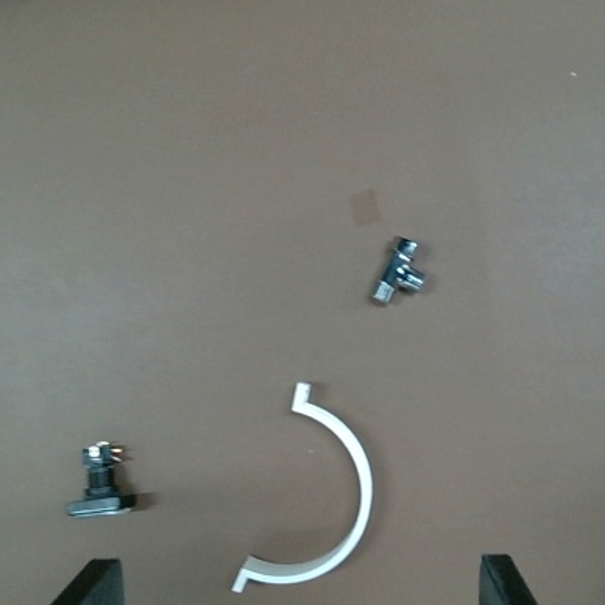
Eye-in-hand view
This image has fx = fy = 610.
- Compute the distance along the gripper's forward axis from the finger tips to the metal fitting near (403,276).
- approx. 36.6 centimetres
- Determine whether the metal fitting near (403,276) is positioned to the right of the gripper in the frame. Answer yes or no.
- yes
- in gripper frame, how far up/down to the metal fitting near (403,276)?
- 8.7 centimetres up
